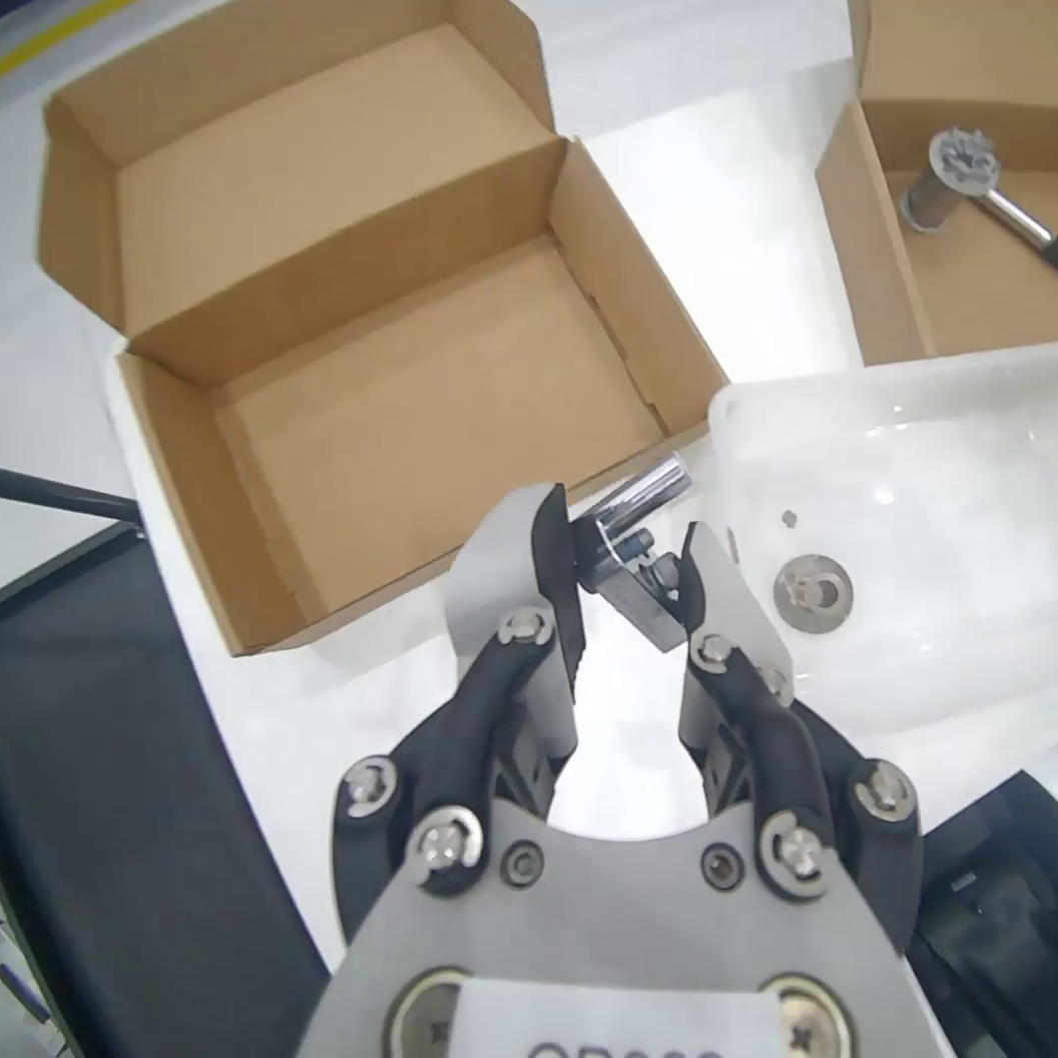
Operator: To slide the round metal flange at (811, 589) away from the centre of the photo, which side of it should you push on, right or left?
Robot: left
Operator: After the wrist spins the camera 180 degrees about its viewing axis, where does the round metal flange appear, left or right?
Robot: left
